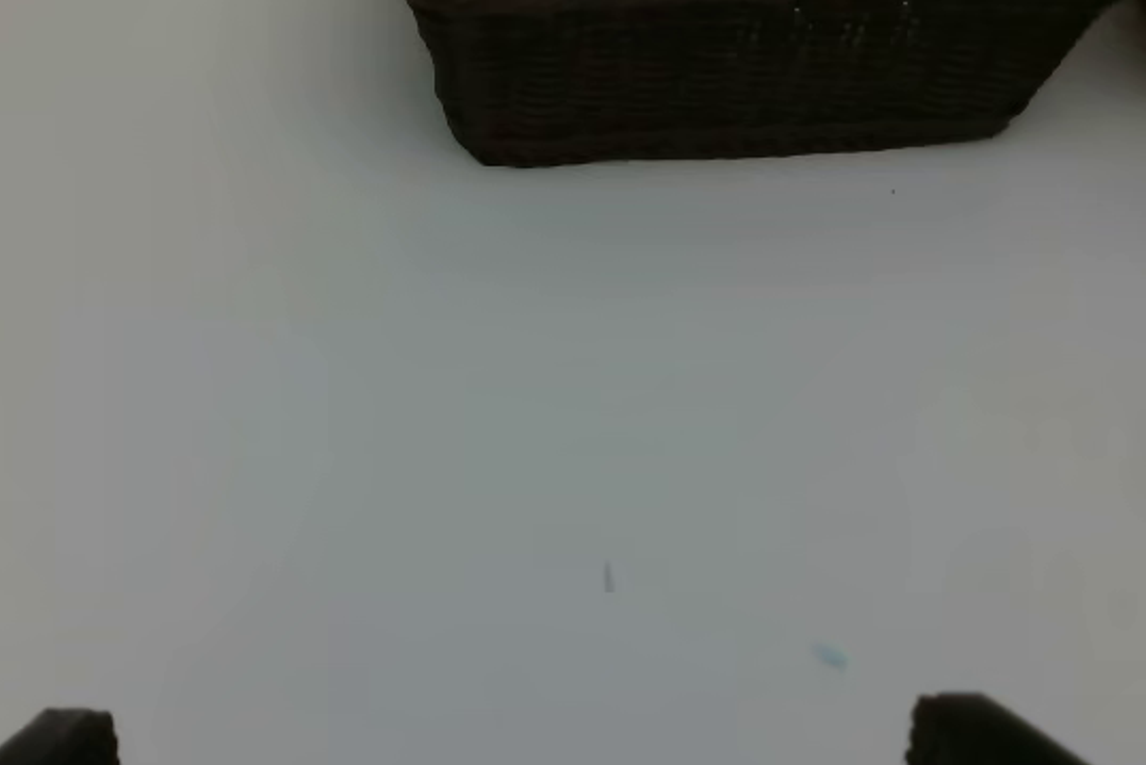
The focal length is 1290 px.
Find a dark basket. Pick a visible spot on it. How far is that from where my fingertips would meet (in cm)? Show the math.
Where the fingertips would meet: at (511, 744), depth ≈ 12.4 cm
Dark basket: at (925, 43), depth ≈ 45.5 cm
Forward = object depth − fingertip depth = 45.5 − 12.4 = 33.1 cm
Right of the fingertips ≈ 15.4 cm
Down from the fingertips ≈ -16.5 cm
Distance = √(forward² + right² + down²) = √(33.1² + 15.4² + (-16.5)²) = 40.1 cm
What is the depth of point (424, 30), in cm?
44.8
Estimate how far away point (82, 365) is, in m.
0.476
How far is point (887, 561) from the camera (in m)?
0.429
